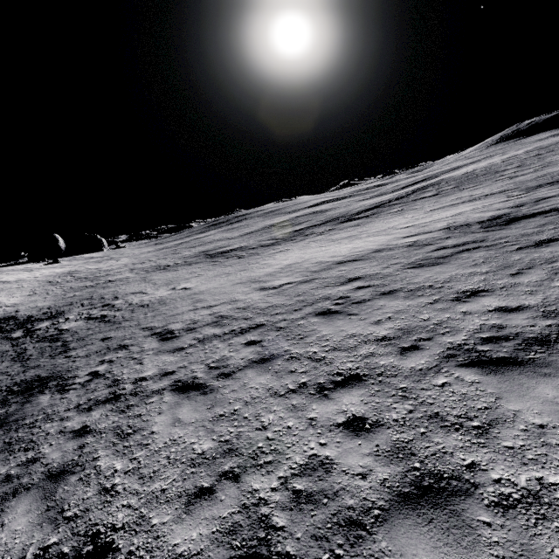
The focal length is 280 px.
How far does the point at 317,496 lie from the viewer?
10.5 feet

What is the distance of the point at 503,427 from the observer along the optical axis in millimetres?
3332

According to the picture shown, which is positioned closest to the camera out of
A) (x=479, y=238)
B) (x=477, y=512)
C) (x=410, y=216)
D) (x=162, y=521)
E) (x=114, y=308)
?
(x=477, y=512)

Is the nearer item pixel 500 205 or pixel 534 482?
pixel 534 482

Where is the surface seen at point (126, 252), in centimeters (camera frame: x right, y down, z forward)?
(-4076, -708, 7431)

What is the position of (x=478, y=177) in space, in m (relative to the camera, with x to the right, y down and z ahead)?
(17.08, -8.75, 24.03)

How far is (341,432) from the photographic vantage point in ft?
13.0

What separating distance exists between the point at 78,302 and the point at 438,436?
83.4 ft

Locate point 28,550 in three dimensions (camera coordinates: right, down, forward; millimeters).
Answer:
(-3295, 3559, 3668)

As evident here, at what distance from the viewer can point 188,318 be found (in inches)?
456

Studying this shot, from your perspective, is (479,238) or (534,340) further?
(479,238)

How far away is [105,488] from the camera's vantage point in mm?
4262

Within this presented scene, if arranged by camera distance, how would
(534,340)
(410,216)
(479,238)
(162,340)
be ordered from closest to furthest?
(534,340)
(162,340)
(479,238)
(410,216)

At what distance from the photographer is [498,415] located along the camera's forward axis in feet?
11.5

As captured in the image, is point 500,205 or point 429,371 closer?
point 429,371

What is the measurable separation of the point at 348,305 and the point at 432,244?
6.10 m

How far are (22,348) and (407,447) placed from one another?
18.2 meters

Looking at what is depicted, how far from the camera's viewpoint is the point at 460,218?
14.6 metres

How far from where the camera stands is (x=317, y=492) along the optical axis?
10.7ft

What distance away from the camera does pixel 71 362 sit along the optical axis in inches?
414

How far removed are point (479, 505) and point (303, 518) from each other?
1.75 m

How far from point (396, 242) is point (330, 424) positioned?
39.2 ft

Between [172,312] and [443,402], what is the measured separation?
39.0 feet
